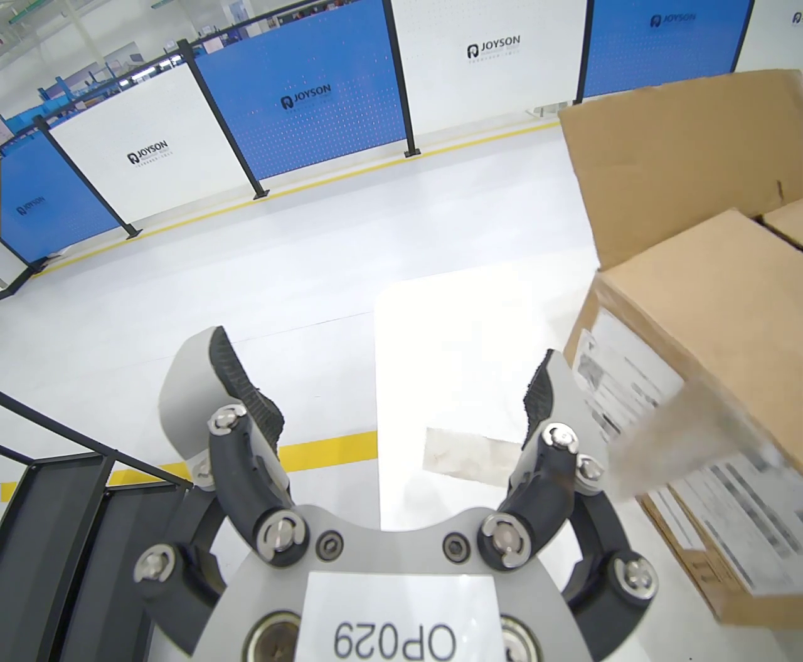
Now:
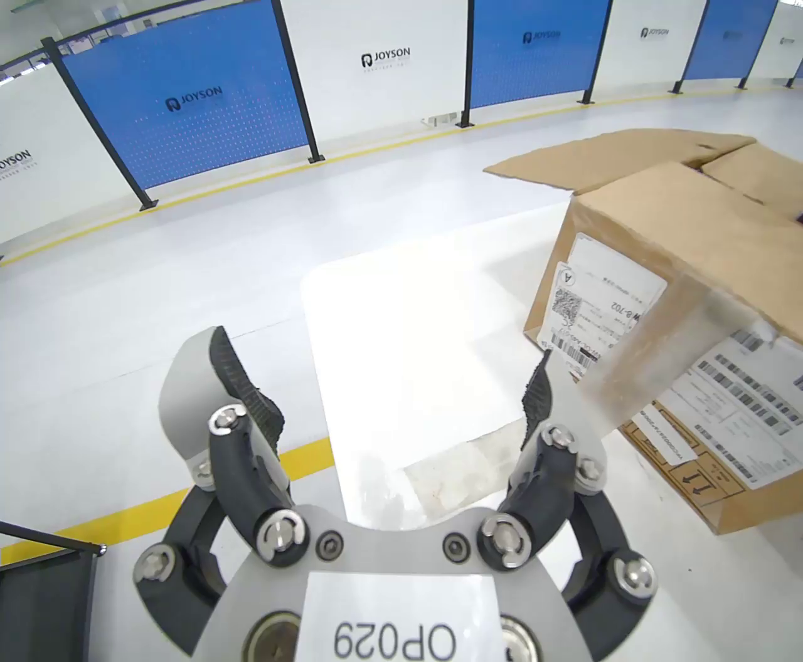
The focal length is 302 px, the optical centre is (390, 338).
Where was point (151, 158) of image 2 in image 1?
[266, 151]
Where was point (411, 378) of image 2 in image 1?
[457, 409]
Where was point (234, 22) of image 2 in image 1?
[346, 20]
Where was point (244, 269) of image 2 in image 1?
[333, 260]
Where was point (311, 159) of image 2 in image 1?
[407, 153]
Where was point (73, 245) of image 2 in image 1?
[198, 226]
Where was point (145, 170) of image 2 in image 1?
[260, 162]
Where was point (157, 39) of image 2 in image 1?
[278, 40]
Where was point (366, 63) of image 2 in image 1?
[472, 53]
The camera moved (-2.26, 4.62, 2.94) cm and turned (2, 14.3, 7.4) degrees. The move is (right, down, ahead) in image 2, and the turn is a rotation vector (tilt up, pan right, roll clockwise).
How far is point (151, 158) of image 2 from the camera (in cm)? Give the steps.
Match in image 1: (266, 151)
Lens distortion: too large to triangulate
Estimated depth ≈ 210.3 cm
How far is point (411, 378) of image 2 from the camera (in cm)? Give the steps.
Match in image 1: (457, 409)
Lens distortion: small
Corrected for the turn = (457, 409) rotated by (-2, -14.3, -7.4) degrees = (390, 414)
Parallax in y = 414 - 378 = 36 px
Pixels from centre = 414 - 338 = 76 px
Depth = (focal length * move down - pixels from centre * move ahead) / parallax = (302 * 4.62 - 76 * 2.94) / 36 = (1395.24 - 223.44) / 36 = 1171.8 / 36 = 32.5 cm
